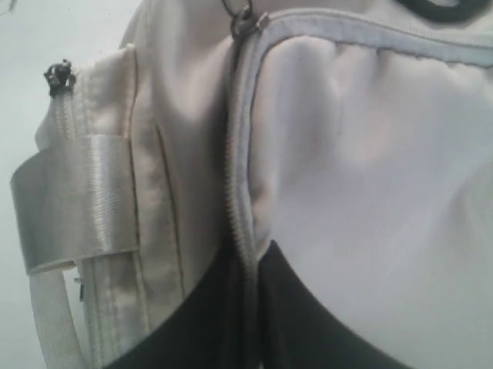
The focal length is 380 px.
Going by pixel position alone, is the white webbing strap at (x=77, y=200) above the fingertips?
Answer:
Yes.
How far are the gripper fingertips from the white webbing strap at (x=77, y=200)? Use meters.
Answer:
0.060m.
